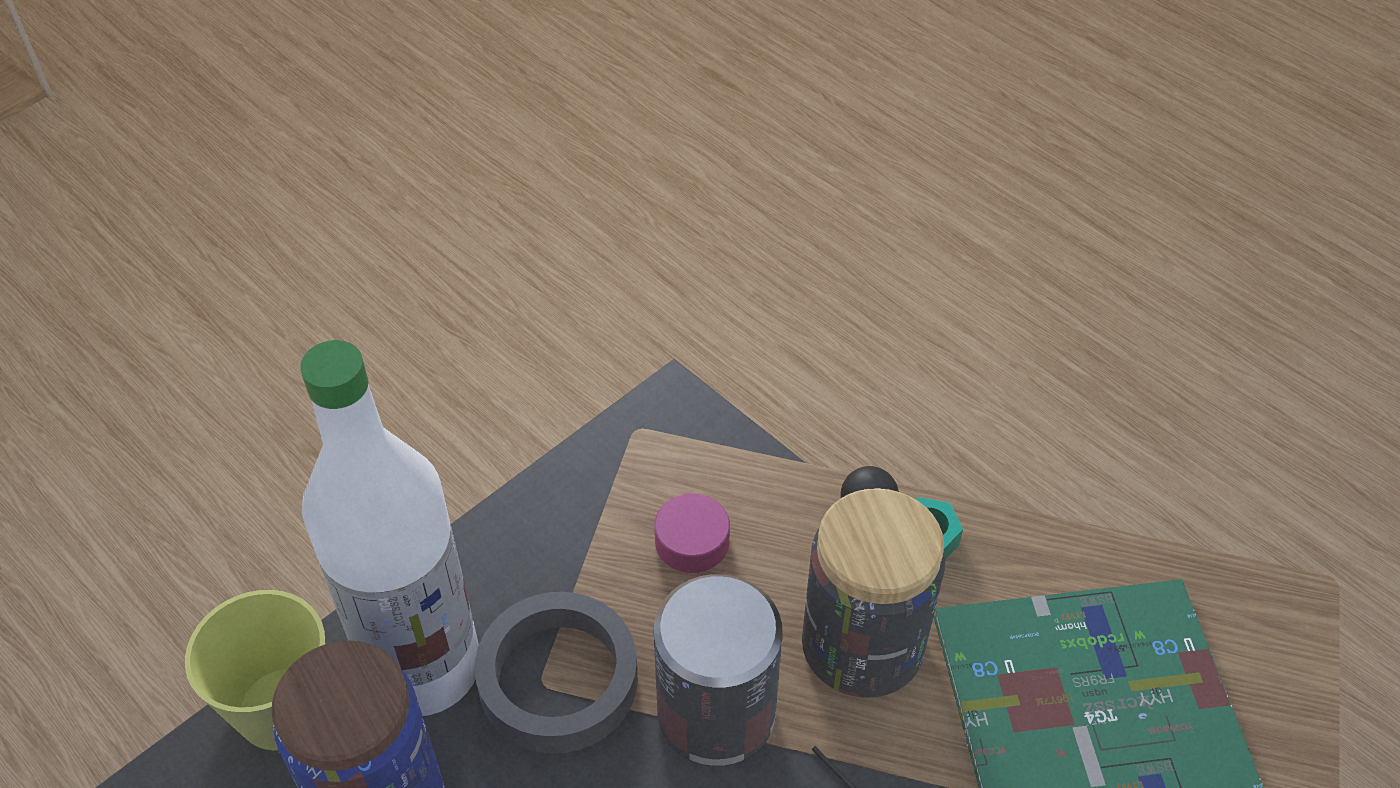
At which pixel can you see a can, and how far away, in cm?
(717, 668), 83.3 cm

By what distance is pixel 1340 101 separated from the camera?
2570 millimetres

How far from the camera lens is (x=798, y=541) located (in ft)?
3.336

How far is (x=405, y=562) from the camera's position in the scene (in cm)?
80.6

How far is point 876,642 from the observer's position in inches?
34.73

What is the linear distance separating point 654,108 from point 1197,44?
985 mm

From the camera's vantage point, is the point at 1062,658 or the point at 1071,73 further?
the point at 1071,73

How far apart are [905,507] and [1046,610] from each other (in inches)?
6.18

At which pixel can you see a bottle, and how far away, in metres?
(385, 535), 0.788 metres

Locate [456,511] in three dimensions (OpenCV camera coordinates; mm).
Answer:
(-333, 161, 2036)

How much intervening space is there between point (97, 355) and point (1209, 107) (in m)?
1.856

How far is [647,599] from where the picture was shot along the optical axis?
98.8 cm

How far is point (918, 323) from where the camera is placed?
7.382 ft

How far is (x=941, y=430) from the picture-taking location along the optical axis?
2.123 m

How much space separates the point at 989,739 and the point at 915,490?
7.71 inches

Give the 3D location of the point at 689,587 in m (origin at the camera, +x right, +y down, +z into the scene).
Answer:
(-0.006, 0.113, 0.866)

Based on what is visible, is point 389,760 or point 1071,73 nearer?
point 389,760

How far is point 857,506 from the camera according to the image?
0.880m

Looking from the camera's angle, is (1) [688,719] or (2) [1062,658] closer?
(1) [688,719]
